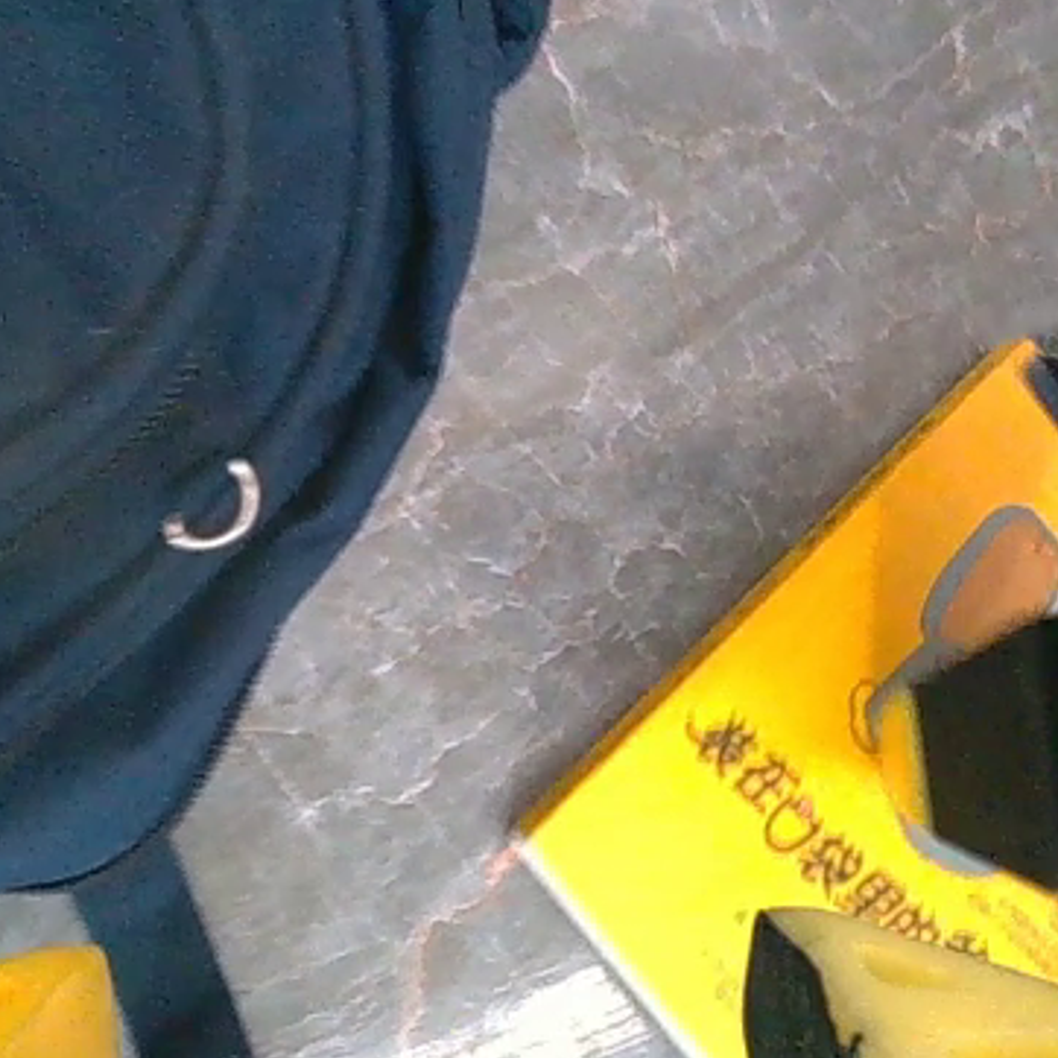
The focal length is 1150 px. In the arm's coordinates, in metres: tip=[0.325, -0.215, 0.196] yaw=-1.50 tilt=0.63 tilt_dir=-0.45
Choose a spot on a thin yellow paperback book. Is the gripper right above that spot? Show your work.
Thin yellow paperback book: at (778, 781)
Where the gripper would land: (167, 764)
Offset right in the image: about 0.155 m
Offset up in the image: about -0.011 m
Image right, in the arm's axes = (cos(yaw), sin(yaw)) = (cos(-1.50), sin(-1.50)) = (0.071, -0.997)
Image up, in the arm's axes = (-sin(yaw), cos(yaw)) = (0.997, 0.071)
Move = offset right * image right + offset up * image up = 0.155 * (0.071, -0.997) + (-0.011) * (0.997, 0.071) = (0.000, -0.155) m
Target = tip + move = (0.325, -0.215) + (0.000, -0.155) = (0.325, -0.370) m
Distance to move = sqrt(0.000^2 + (-0.155)^2) = 0.155 m
Lined up (within 0.02 m)? 0.155 >= 0.02, so no
